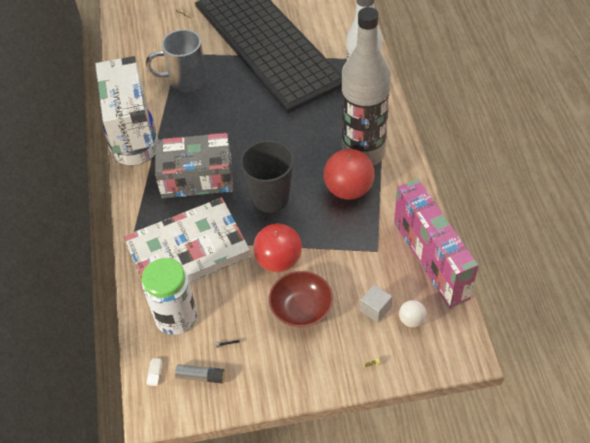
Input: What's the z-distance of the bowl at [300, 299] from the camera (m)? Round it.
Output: Roughly 1.3 m.
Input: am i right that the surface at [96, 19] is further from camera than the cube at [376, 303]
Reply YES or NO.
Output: YES.
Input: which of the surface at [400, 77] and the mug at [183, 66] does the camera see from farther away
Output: The surface at [400, 77].
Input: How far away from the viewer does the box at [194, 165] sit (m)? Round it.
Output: Roughly 1.4 m.
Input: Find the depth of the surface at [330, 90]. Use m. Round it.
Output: Roughly 1.5 m.
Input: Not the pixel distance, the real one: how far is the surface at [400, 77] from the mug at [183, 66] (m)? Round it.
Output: Roughly 1.3 m.
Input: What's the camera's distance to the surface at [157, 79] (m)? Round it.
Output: Roughly 1.6 m.
